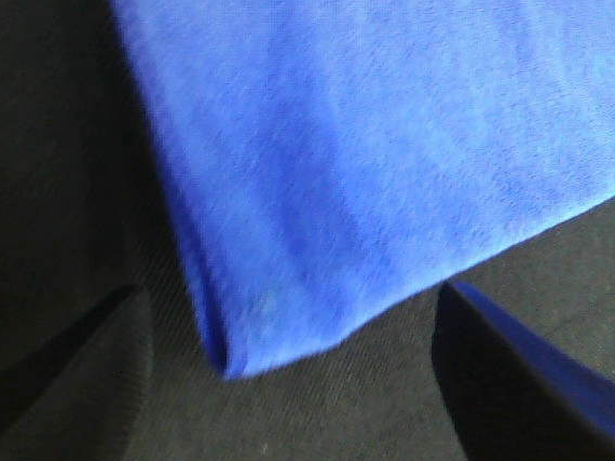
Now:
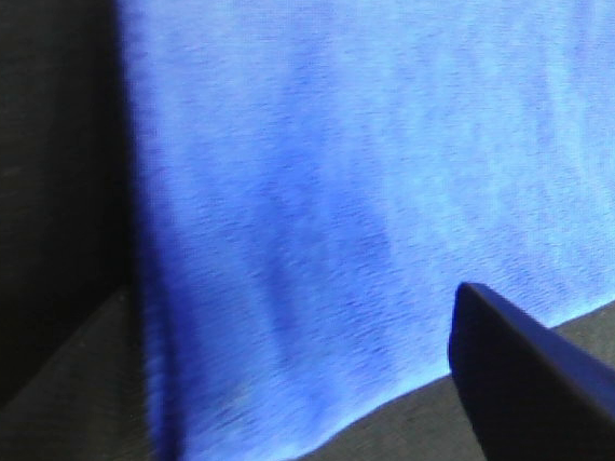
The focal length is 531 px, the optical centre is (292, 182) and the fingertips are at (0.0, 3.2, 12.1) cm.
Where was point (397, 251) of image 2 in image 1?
[392, 175]
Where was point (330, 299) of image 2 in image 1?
[336, 221]
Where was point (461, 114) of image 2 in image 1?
[438, 47]
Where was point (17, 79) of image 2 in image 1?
[36, 70]
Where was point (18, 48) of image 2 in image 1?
[31, 46]
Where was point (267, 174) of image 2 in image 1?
[264, 123]
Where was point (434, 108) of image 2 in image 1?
[411, 45]
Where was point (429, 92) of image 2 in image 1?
[405, 30]
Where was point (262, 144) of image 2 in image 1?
[256, 97]
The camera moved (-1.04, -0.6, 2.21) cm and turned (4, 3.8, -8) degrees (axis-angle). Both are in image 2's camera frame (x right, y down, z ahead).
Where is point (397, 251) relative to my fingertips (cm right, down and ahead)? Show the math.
Same point in image 1: (392, 175)
Lens distortion: small
With the camera's turn undone = (392, 175) rotated by (-4, -3.8, 8) degrees = (354, 223)
Shift in x = 354 - 397 = -43 px
Pixels from centre = 354 - 292 = 62 px
Depth = (focal length * move right - pixels from centre * move ahead) / shift = (531 * (-1.04) - 62 * 2.21) / (-43) = (-552.24 - 137.02) / (-43) = -689.26 / (-43) = 16.0 cm
Right of the camera = (x - centre x) * depth / focal length = (397 - 292) * 16.0 / 531 = 3.2 cm
Down from the camera = (y - centre y) * depth / focal length = (251 - 182) * 16.0 / 531 = 2.1 cm
From the fingertips = (right, down, depth) - fingertips = (3.2, 2.1, 16.0) - (0.0, 3.2, 12.1) = (3.2, -1.1, 3.9) cm
Is that point where the fingertips would close? no
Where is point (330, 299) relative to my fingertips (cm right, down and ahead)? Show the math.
Same point in image 1: (336, 221)
Lens distortion: small
With the camera's turn undone = (336, 221) rotated by (-4, -3.8, 8) degrees = (293, 262)
Shift in x = 293 - 330 = -37 px
Pixels from centre = 293 - 292 = 1 px
Depth = (focal length * move right - pixels from centre * move ahead) / shift = (531 * (-1.04) - 1 * 2.21) / (-37) = (-552.24 - 2.21) / (-37) = -554.45 / (-37) = 15.0 cm
Right of the camera = (x - centre x) * depth / focal length = (330 - 292) * 15.0 / 531 = 1.1 cm
Down from the camera = (y - centre y) * depth / focal length = (299 - 182) * 15.0 / 531 = 3.3 cm
From the fingertips = (right, down, depth) - fingertips = (1.1, 3.3, 15.0) - (0.0, 3.2, 12.1) = (1.1, 0.1, 2.9) cm
Is that point where the fingertips would close? no
